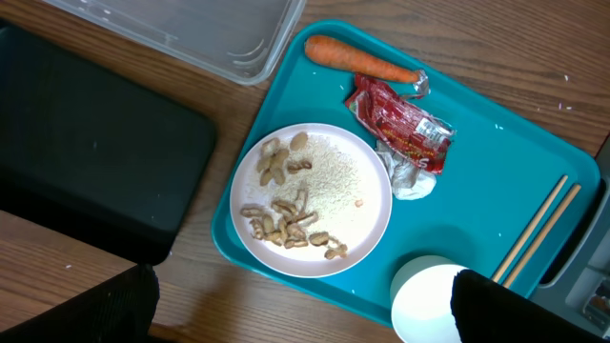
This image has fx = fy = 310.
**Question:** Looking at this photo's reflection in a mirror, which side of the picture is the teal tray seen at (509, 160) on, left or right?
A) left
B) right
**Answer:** A) left

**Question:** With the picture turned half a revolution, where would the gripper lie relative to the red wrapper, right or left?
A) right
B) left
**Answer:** A) right

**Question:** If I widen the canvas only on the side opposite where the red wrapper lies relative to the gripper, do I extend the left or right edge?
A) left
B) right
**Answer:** A) left

